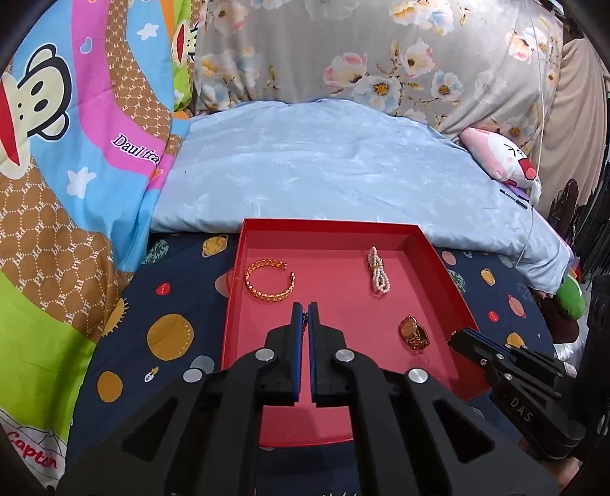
State how much farther from the camera the spot at pixel x=436, y=127 is than the spot at pixel x=366, y=363. Measure in cm. Answer in a sentence.

The spot at pixel x=436, y=127 is 82.9 cm farther back.

Do you think the spot at pixel x=184, y=90 or the spot at pixel x=161, y=236 is closer to the camera? Answer in a sentence.

The spot at pixel x=161, y=236 is closer.

How far from the camera would you say the spot at pixel x=357, y=359 is (cm)? Answer in a sentence.

Its depth is about 7.5 cm.

Kindly provide the distance between the spot at pixel x=366, y=363 and the spot at pixel x=406, y=317. Measure in cm. Tell me briefly.

Around 20.7 cm, point to point.

Need depth of the spot at pixel x=406, y=317 from the camera. Measure in cm. Tell me briefly.

Maybe 25.0 cm.

